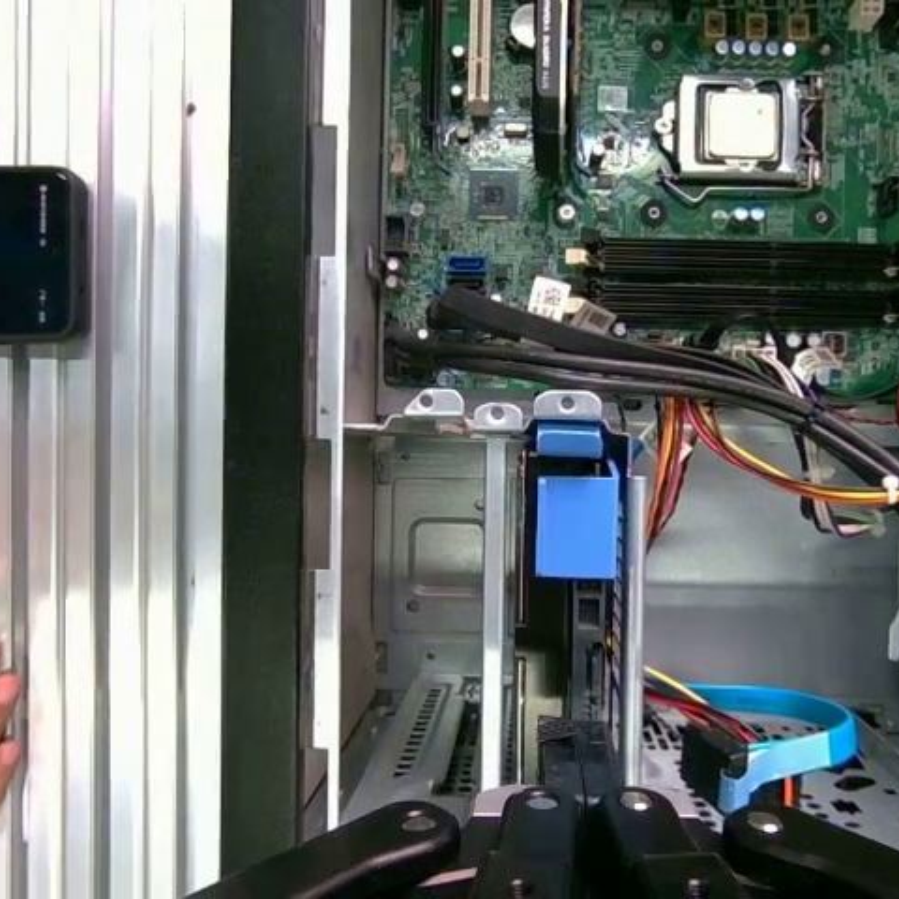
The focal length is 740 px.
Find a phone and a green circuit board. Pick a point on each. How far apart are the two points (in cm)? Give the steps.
Phone: pixel (8, 225), depth ≈ 33.1 cm
Green circuit board: pixel (639, 45), depth ≈ 32.6 cm
Offset in the image plane ≈ 29.5 cm
Depth offset = 33.1 - 32.6 = 0.5 cm
Total distance = √(offset in the image plane² + depth offset²) = √(29.5² + 0.5²) = 29.5 cm
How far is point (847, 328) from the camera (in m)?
0.327
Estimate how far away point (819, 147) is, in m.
0.324
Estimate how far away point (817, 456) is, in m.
0.278
